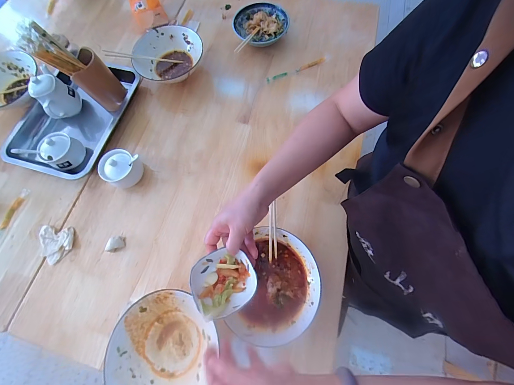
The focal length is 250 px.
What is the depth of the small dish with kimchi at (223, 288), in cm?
36.5
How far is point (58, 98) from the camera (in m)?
0.631
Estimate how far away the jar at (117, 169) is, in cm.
60.7
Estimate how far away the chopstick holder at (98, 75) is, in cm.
66.9
